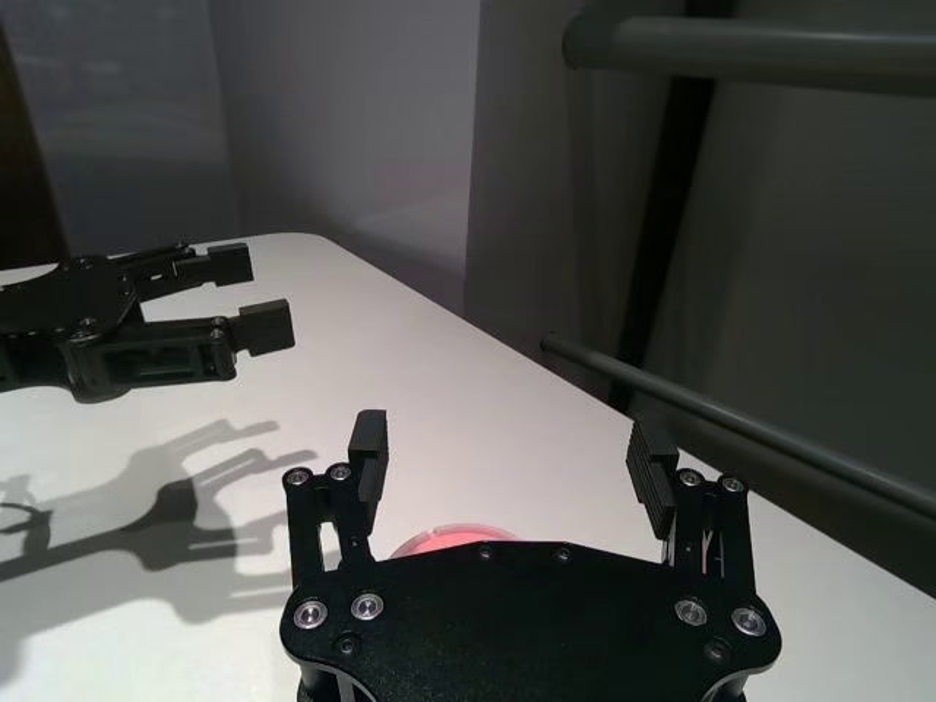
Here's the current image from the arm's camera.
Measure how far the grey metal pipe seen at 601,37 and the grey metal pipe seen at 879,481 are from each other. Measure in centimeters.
~50.1 cm
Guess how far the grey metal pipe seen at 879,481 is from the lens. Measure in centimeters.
~54.6 cm
